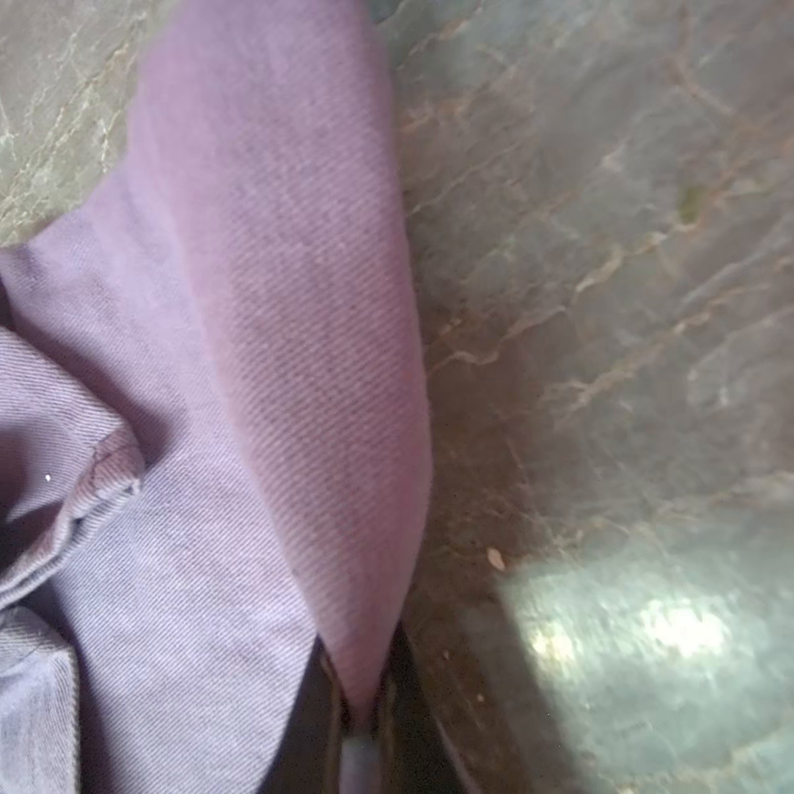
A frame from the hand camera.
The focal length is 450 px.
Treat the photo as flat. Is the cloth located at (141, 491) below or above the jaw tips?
Above
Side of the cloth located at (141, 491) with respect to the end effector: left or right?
Left
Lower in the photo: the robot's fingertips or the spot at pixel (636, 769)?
The spot at pixel (636, 769)
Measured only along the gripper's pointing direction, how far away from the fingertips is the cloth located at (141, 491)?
5.2 centimeters
